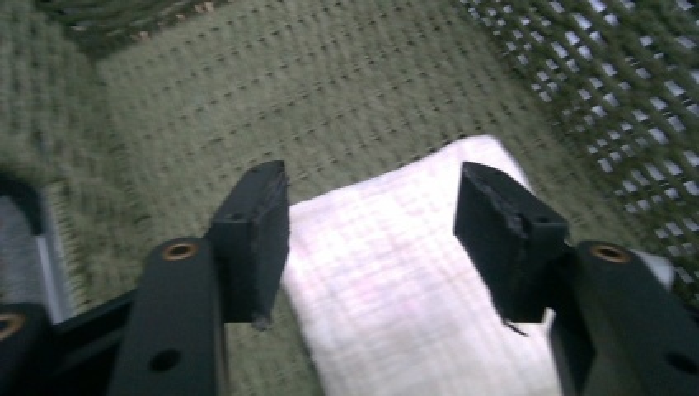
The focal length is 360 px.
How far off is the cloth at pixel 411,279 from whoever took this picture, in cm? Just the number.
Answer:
17.8
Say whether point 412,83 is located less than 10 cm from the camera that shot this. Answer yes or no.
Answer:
no
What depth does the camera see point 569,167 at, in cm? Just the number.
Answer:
20.7
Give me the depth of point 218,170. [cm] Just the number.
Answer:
22.4
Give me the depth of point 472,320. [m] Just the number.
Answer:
0.171
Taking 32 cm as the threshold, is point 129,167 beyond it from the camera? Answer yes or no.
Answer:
no
